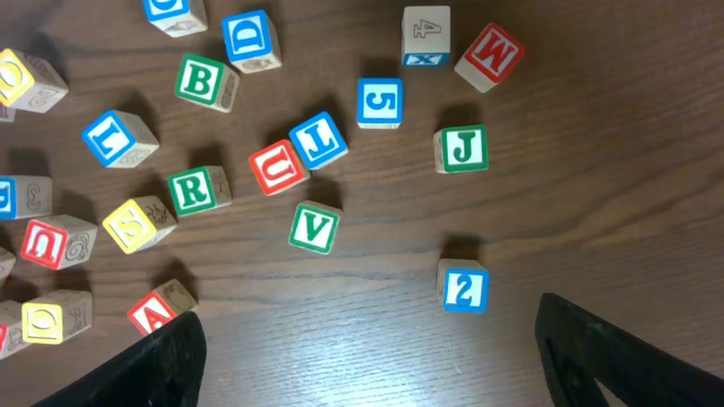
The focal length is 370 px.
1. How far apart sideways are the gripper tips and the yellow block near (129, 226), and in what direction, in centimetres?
16.4 left
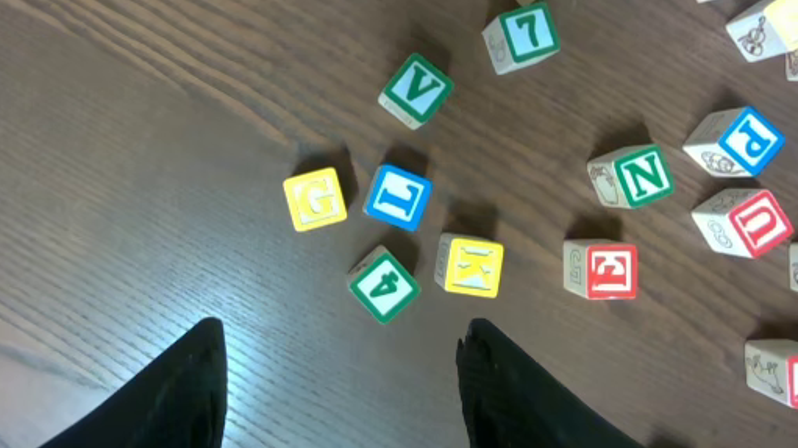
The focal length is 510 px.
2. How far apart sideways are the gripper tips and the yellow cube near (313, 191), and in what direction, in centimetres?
1.4 left
